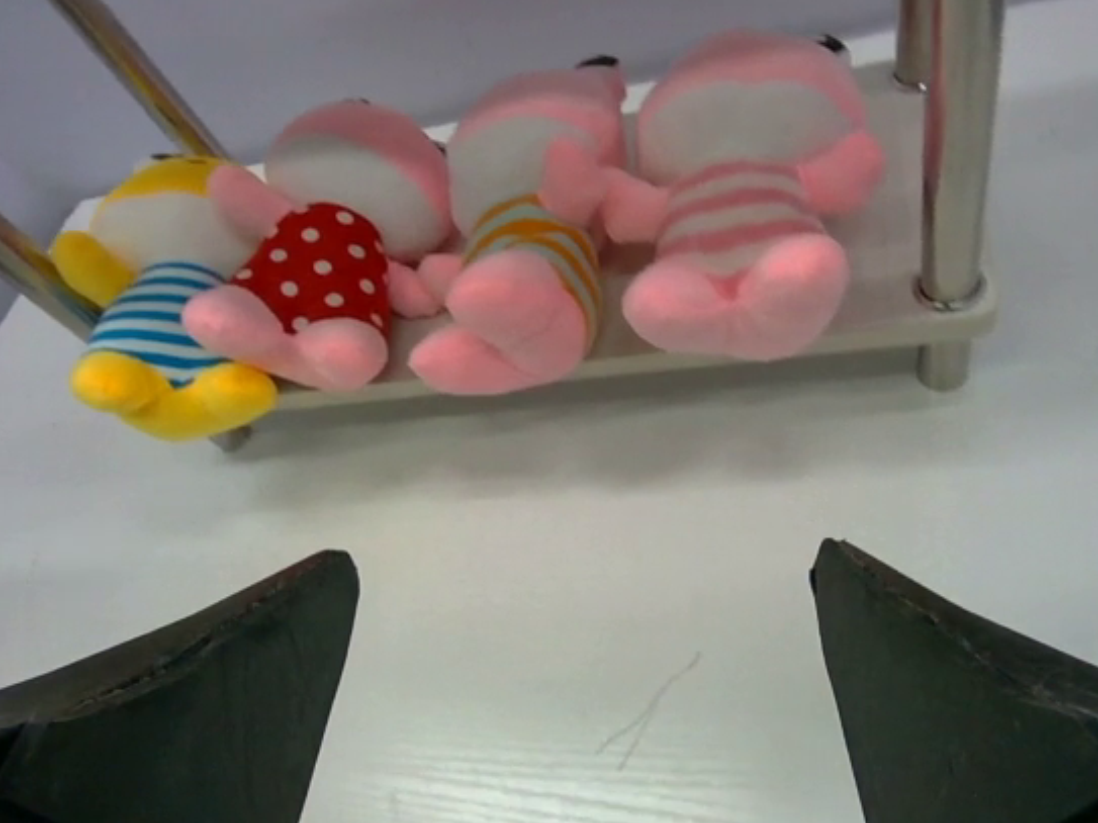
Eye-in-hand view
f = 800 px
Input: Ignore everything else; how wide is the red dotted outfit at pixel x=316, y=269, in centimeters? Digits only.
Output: 7.2
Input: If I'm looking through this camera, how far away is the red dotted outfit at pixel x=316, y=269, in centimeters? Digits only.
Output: 41.0
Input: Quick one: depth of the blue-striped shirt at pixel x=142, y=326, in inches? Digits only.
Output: 16.3
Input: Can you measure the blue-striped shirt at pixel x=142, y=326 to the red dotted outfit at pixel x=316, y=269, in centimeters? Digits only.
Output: 9.8
